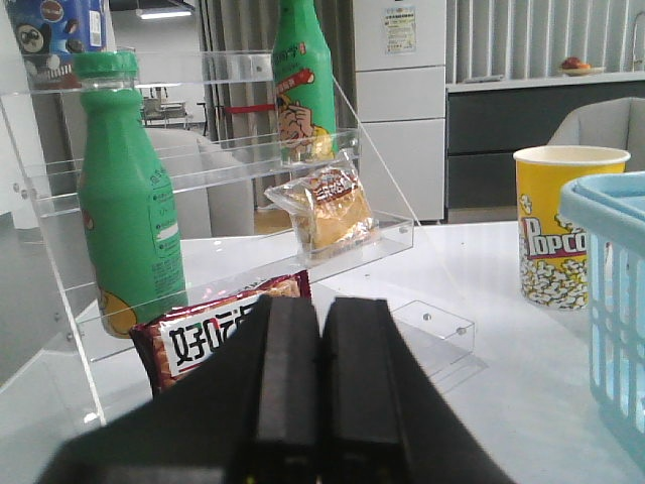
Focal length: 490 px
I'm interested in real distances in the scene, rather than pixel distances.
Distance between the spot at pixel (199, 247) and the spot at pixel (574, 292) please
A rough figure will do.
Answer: 24in
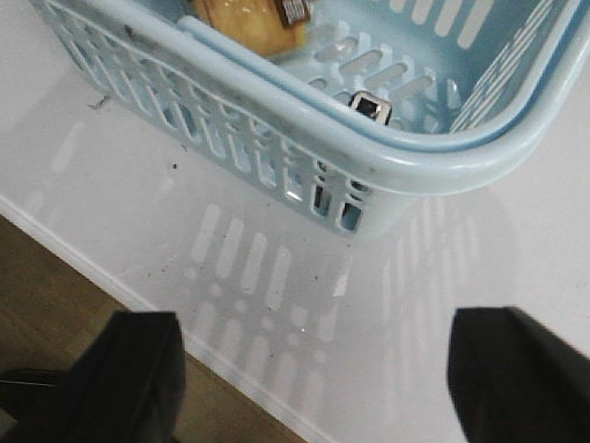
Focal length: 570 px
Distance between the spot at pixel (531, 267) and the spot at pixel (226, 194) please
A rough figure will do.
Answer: 8in
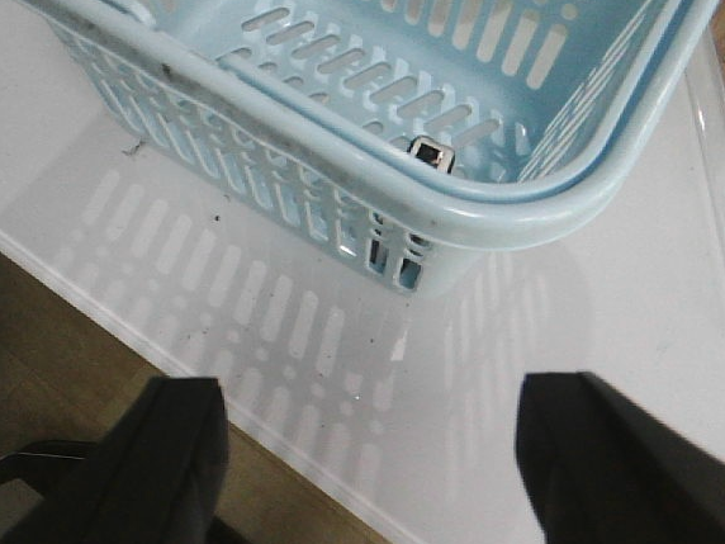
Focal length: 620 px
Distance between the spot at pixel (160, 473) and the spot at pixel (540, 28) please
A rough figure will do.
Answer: 14in
